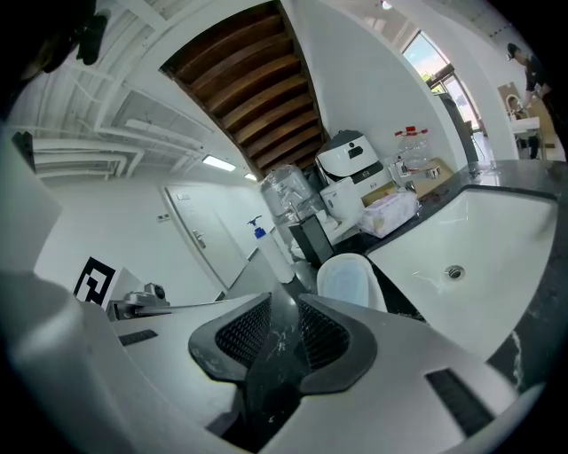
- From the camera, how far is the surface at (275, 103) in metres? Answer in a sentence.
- The range from the camera to the surface at (275, 103) is 1.29 m.
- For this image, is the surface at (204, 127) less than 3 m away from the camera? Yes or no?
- yes
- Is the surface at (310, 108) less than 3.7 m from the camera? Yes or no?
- yes
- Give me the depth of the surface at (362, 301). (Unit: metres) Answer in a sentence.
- From the viewpoint of this photo, the surface at (362, 301) is 0.13 m away.
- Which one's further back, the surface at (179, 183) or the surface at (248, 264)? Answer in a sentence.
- Between the surface at (248, 264) and the surface at (179, 183), the one that lies farther from the camera is the surface at (248, 264).
